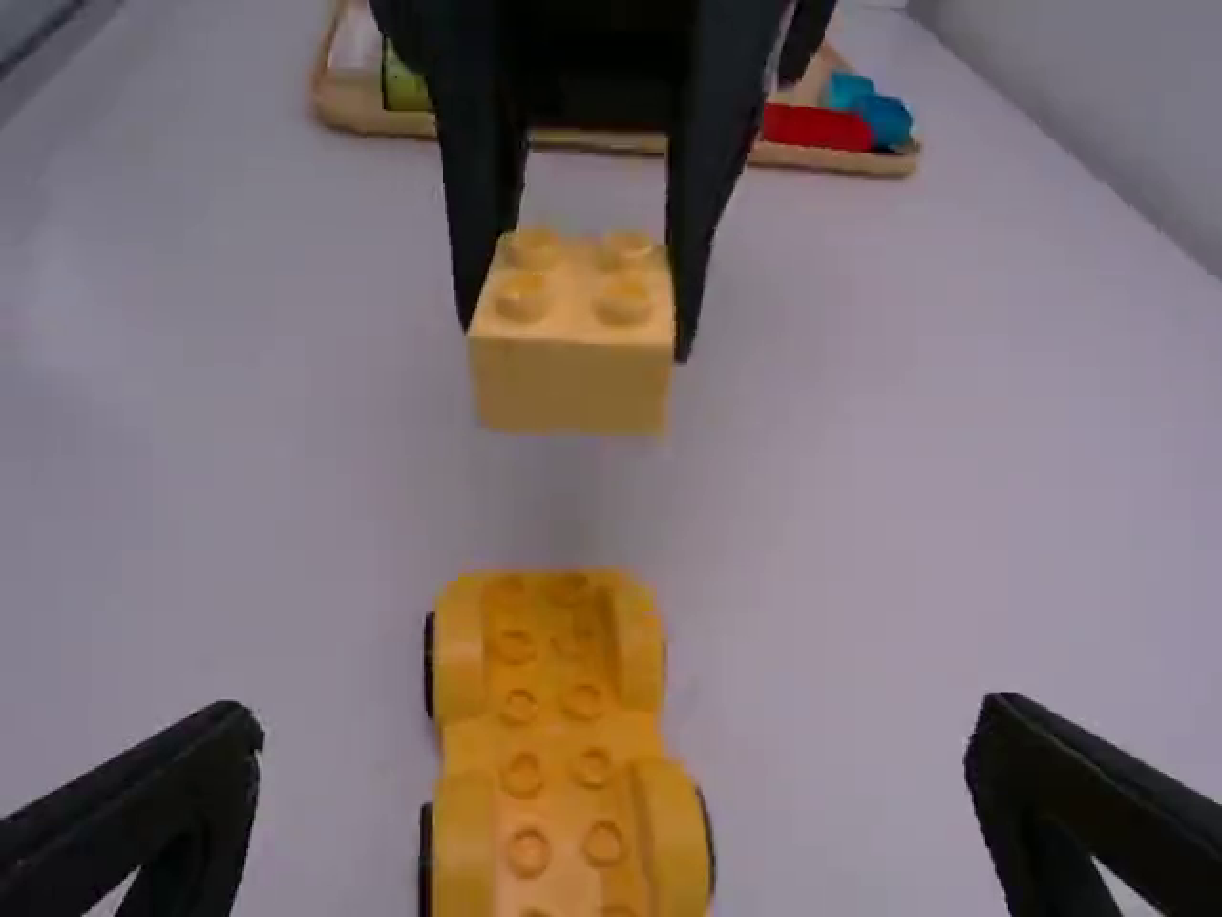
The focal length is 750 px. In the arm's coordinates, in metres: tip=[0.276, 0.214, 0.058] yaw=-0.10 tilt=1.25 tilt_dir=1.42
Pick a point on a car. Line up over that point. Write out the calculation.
Car: at (556, 767)
Where the gripper would land: (559, 909)
Gap right in the image ≈ -0.002 m
Gap up in the image ≈ 0.029 m
Image right, in the arm's axes = (cos(yaw), sin(yaw)) = (cos(-0.10), sin(-0.10)) = (0.995, -0.100)
Image up, in the arm's axes = (-sin(yaw), cos(yaw)) = (0.100, 0.995)
Move = gap right · image right + gap up · image up = -0.002 · (0.995, -0.100) + 0.029 · (0.100, 0.995) = (0.001, 0.029) m
Target = tip + move = (0.276, 0.214) + (0.001, 0.029) = (0.277, 0.243) m
Distance to move = √(0.001² + 0.029²) = 0.029 m
Lined up before moving (within 0.02 m)? 0.029 ≥ 0.02, so no
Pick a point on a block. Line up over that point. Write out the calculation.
Block: at (575, 379)
Where the gripper would land: (559, 909)
Gap right in the image ≈ -0.010 m (measured parallel to the ground, though from here the point appears right of the landing spot)
Gap up in the image ≈ 0.049 m
Image right, in the arm's axes = (cos(yaw), sin(yaw)) = (cos(-0.10), sin(-0.10)) = (0.995, -0.100)
Image up, in the arm's axes = (-sin(yaw), cos(yaw)) = (0.100, 0.995)
Move = gap right · image right + gap up · image up = -0.010 · (0.995, -0.100) + 0.049 · (0.100, 0.995) = (-0.005, 0.050) m
Target = tip + move = (0.276, 0.214) + (-0.005, 0.050) = (0.271, 0.264) m
Distance to move = √((-0.005)² + 0.050²) = 0.050 m
Lined up before moving (within 0.02 m)? 0.050 ≥ 0.02, so no
